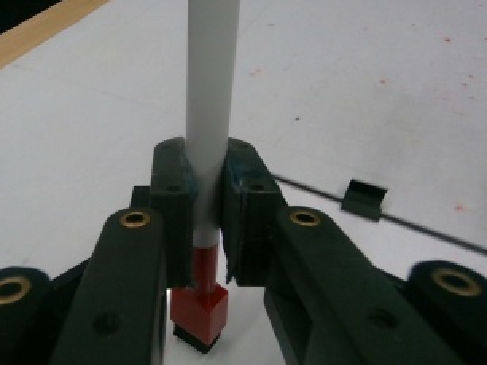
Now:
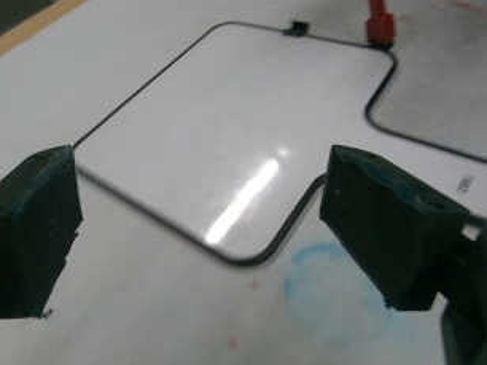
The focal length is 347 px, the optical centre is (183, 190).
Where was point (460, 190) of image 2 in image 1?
out of view
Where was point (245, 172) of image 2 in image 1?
out of view
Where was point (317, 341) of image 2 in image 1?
out of view
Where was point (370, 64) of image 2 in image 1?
out of view
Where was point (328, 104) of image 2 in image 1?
out of view
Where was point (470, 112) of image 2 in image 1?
out of view
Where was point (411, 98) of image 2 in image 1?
out of view
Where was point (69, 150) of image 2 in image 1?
on the gripper
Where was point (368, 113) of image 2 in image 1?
out of view
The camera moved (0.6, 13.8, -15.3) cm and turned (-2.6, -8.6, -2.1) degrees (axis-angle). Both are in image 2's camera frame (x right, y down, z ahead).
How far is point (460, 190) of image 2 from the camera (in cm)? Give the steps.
In image 1: out of view, so can't triangulate
Estimated depth ≈ 17.6 cm
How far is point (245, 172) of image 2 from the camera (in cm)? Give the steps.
In image 1: out of view, so can't triangulate
Estimated depth ≈ 20.9 cm
